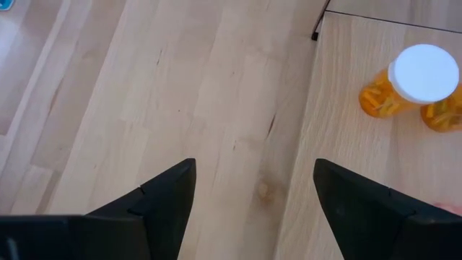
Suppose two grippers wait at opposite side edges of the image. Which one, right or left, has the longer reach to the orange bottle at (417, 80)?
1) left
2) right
1
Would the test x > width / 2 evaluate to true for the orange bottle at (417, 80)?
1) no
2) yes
2
